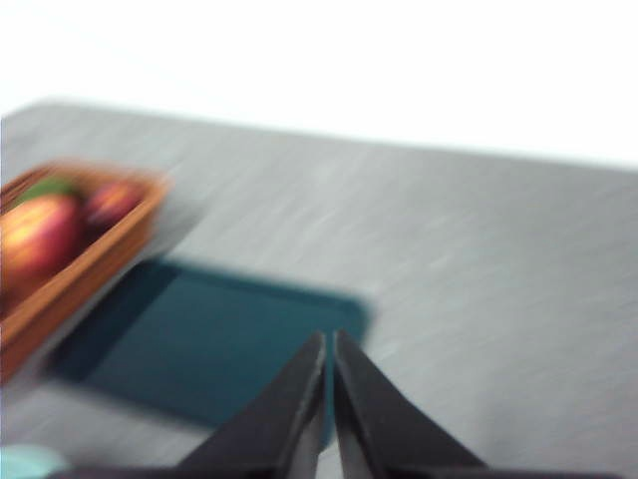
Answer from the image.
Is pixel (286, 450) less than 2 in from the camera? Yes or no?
no
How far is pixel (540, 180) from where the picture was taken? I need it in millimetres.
615 mm
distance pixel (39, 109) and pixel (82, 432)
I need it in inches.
29.0 in
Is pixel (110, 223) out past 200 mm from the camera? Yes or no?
yes
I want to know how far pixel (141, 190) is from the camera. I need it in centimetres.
50.9 cm
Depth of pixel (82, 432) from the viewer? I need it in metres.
0.351 m
